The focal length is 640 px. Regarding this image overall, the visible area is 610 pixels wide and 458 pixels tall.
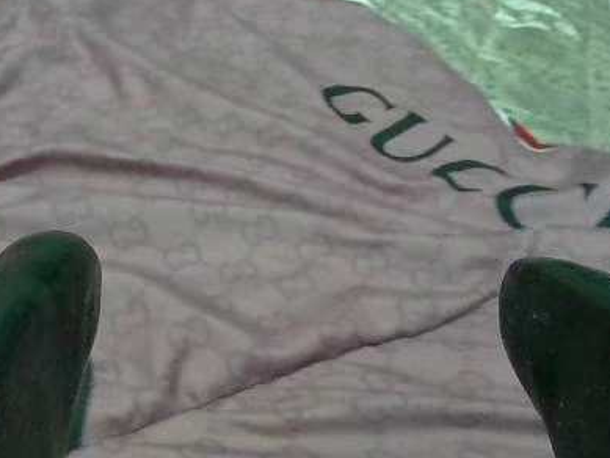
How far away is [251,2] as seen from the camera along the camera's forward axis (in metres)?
0.481

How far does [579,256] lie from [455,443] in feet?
0.423

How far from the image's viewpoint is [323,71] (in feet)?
1.419

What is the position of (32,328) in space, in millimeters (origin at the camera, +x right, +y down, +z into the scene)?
(-31, 11, 70)

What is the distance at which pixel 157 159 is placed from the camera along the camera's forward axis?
1.072ft

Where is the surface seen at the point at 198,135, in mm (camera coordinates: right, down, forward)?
(-60, -52, 353)

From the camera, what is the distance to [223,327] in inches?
9.80

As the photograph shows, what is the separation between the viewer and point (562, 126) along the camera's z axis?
0.506 meters

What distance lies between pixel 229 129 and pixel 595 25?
0.501 m

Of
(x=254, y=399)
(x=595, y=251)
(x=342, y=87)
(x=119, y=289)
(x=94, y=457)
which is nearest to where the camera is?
(x=94, y=457)

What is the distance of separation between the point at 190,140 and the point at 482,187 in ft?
0.533

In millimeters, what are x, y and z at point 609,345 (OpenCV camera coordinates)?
(35, 14, 76)

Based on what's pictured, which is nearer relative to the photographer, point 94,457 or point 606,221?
point 94,457

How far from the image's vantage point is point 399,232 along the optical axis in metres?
0.313

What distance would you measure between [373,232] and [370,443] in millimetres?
136

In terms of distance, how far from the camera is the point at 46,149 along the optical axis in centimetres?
31.9

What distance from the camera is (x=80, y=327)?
92mm

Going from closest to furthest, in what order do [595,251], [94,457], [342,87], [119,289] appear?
[94,457], [119,289], [595,251], [342,87]

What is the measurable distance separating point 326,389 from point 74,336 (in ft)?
0.443

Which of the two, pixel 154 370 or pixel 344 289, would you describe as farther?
pixel 344 289

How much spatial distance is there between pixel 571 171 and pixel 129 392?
10.78 inches

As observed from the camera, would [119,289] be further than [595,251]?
No

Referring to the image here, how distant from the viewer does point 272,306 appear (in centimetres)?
26.3
